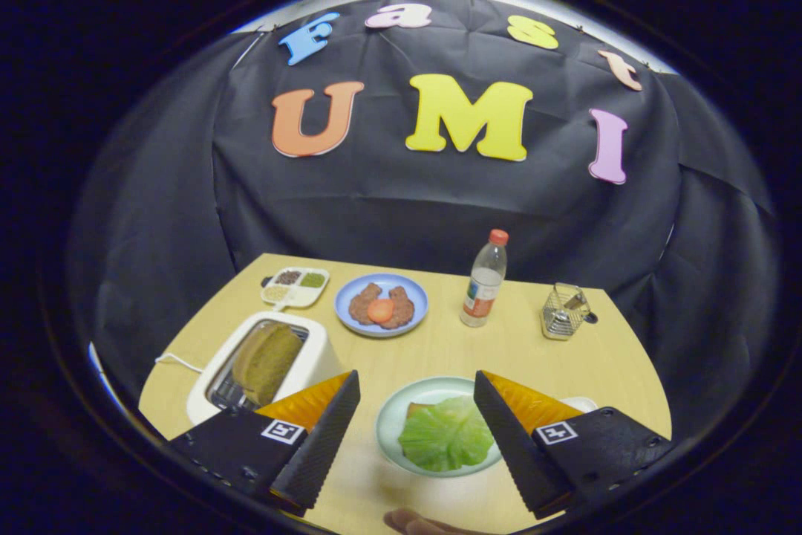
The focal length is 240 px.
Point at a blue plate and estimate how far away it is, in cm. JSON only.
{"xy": [388, 281], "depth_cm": 58.6}
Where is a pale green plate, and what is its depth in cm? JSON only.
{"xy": [434, 388], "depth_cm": 33.4}
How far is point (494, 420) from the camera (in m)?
0.09
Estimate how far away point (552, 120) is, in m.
0.50
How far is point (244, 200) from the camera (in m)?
0.67
